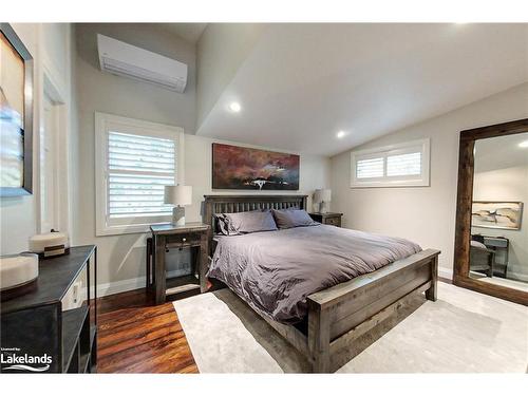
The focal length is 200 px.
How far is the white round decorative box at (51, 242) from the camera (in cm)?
107.9
